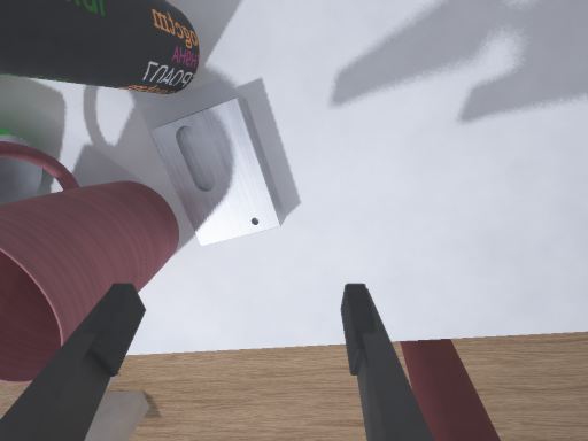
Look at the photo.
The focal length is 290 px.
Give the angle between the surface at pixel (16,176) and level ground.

about 90°

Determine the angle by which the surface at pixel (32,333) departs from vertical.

about 1°

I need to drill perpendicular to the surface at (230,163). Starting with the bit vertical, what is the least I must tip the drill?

about 0°

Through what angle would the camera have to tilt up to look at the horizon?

about 69°

